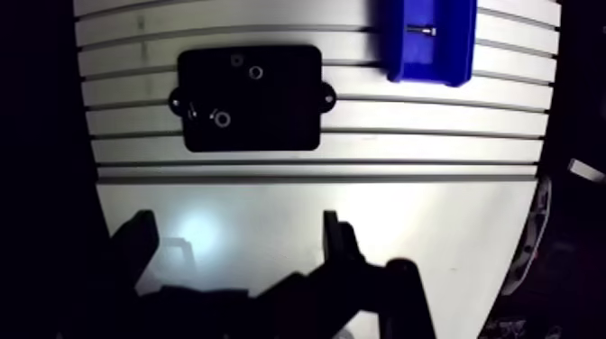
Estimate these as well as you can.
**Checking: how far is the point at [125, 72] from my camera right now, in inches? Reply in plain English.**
The range from the camera to the point at [125, 72] is 18.3 in.

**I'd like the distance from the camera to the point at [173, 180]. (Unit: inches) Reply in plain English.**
Relative to the camera, the point at [173, 180] sits at a depth of 20.9 in.

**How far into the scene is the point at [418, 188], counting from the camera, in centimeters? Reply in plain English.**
The point at [418, 188] is at a depth of 53.8 cm.

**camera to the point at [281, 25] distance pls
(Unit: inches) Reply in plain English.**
From the viewpoint of this photo, the point at [281, 25] is 17.5 in away.

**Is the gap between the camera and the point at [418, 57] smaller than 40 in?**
yes

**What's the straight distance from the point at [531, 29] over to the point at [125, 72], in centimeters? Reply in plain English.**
Measured in 3D, the distance from the point at [531, 29] to the point at [125, 72] is 65.0 cm.

